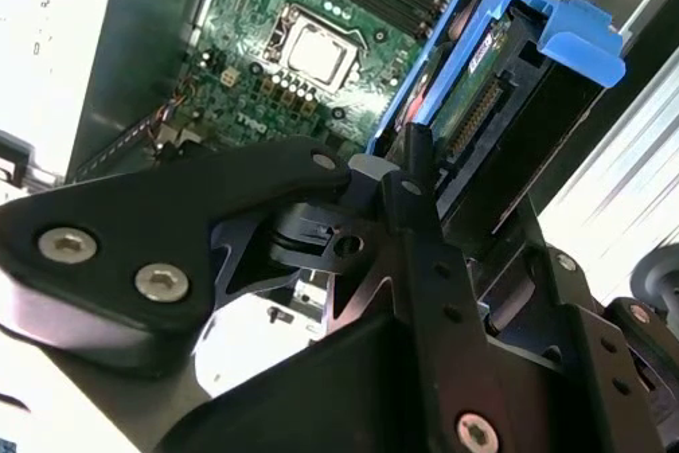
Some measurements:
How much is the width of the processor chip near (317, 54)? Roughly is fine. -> About 6 cm
